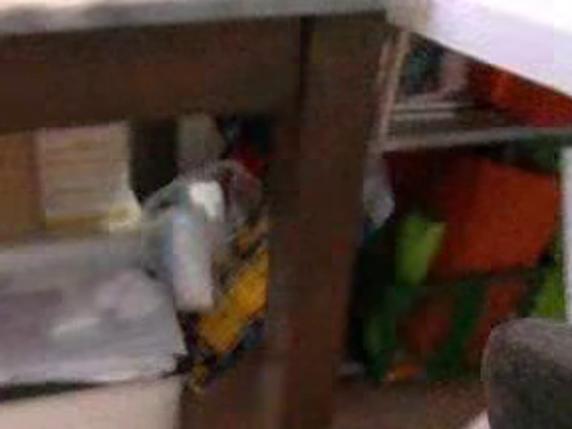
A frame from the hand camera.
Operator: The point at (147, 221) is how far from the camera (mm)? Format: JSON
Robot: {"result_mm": 1133}
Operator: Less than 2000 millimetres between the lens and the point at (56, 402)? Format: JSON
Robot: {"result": true}
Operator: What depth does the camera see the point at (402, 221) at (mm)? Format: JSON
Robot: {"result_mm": 1141}
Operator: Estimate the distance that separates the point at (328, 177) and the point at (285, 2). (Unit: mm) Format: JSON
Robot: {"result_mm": 166}
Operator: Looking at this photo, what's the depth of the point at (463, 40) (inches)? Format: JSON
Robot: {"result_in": 24.6}
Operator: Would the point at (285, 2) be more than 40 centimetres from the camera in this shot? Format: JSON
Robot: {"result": true}
